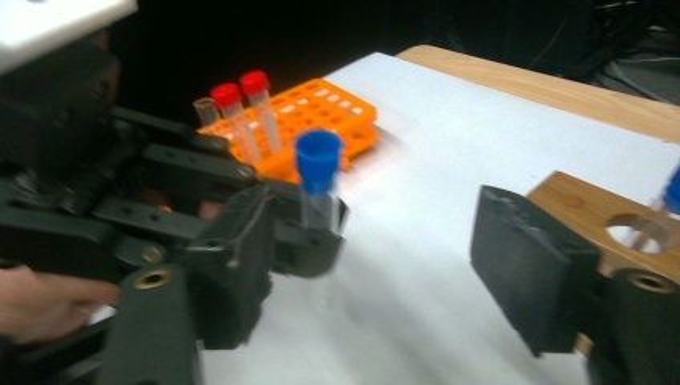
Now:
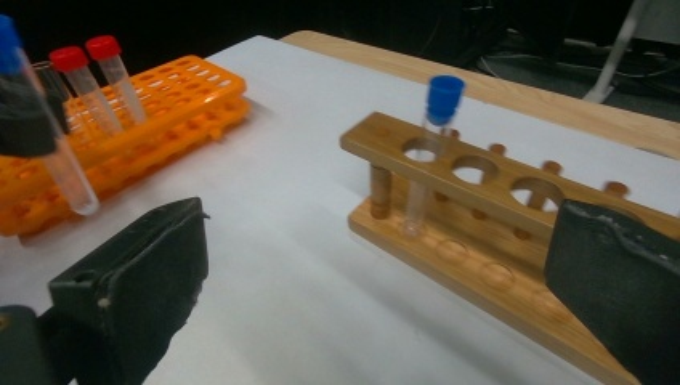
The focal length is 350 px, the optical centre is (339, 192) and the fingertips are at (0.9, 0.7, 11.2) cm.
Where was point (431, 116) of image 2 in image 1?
[670, 200]
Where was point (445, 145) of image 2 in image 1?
[677, 234]
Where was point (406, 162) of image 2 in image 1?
[617, 250]
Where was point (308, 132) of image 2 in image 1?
[440, 166]
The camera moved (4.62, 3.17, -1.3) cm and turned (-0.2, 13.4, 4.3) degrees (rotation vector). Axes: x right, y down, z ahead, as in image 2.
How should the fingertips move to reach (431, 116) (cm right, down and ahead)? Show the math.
In image 1: (670, 200)
Lens distortion: small
Without the rotation = (670, 200) rotated by (0.2, -13.4, -4.3) degrees = (541, 179)
Disparity in x = 541 − 431 = 110 px
Pixels from centre = 541 − 339 = 202 px
Depth = (focal length × move right − pixels from centre × move ahead) ÷ disparity = (350 × 4.62 − 202 × (-1.3)) ÷ 110 = (1617 − (-262.6)) ÷ 110 = 1879.6 ÷ 110 = 17.1 cm
Right of the camera = (x − centre x) × depth ÷ focal length = (431 − 339) × 17.1 ÷ 350 = 4.5 cm
Down from the camera = (y − centre y) × depth ÷ focal length = (116 − 192) × 17.1 ÷ 350 = -3.7 cm
Offset = (right, down, depth) − fingertips = (4.5, -3.7, 17.1) − (0.9, 0.7, 11.2) = (3.6, -4.4, 5.9) cm
Would the fingertips close on that exact spot? no
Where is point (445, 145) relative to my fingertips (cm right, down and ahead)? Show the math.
In image 1: (677, 234)
Lens distortion: small
Without the rotation = (677, 234) rotated by (0.2, -13.4, -4.3) degrees = (548, 207)
Disparity in x = 548 − 445 = 103 px
Pixels from centre = 548 − 339 = 209 px
Depth = (focal length × move right − pixels from centre × move ahead) ÷ disparity = (350 × 4.62 − 209 × (-1.3)) ÷ 103 = (1617 − (-271.7)) ÷ 103 = 1888.7 ÷ 103 = 18.3 cm
Right of the camera = (x − centre x) × depth ÷ focal length = (445 − 339) × 18.3 ÷ 350 = 5.5 cm
Down from the camera = (y − centre y) × depth ÷ focal length = (145 − 192) × 18.3 ÷ 350 = -2.5 cm
Offset = (right, down, depth) − fingertips = (5.5, -2.5, 18.3) − (0.9, 0.7, 11.2) = (4.6, -3.2, 7.1) cm
Would the fingertips close on that exact spot? no
